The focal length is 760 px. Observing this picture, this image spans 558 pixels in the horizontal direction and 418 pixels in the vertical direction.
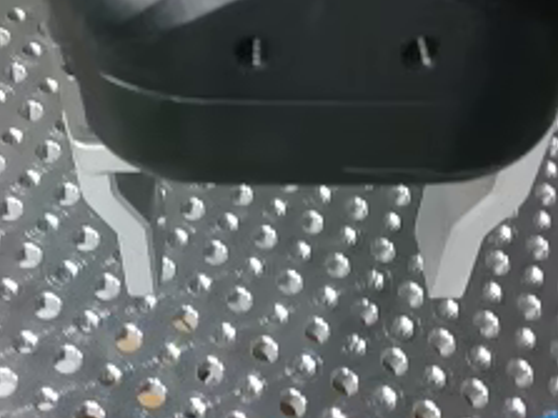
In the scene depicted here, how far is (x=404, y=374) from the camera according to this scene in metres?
0.256

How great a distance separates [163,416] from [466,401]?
101 millimetres

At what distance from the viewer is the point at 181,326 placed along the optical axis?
0.250 metres

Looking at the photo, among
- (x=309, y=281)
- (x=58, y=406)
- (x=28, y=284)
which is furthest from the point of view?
(x=309, y=281)

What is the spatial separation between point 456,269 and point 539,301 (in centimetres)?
13.1

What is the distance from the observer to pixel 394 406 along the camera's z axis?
0.814 ft

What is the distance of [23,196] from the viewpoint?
0.262m

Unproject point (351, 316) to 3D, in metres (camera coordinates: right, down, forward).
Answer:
(0.025, 0.037, 0.264)

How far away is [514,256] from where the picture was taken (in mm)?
295

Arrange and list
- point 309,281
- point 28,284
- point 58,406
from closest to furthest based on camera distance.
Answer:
point 58,406
point 28,284
point 309,281

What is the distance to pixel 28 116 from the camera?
0.283m

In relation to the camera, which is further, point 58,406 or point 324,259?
point 324,259

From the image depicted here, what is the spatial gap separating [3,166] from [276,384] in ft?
0.405

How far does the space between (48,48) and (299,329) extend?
15.1 centimetres

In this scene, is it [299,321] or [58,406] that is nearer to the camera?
[58,406]

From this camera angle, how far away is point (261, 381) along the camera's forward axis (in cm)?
24.3

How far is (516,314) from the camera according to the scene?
28.0 centimetres

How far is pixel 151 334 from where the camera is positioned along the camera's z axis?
24.3 centimetres

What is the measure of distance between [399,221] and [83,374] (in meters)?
0.131

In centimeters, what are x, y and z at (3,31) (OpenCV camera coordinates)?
(-11.0, -7.1, 30.3)

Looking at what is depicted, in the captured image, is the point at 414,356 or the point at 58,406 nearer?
the point at 58,406

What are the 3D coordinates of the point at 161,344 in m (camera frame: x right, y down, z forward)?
(-0.038, 0.044, 0.242)

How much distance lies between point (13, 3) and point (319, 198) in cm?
15.0
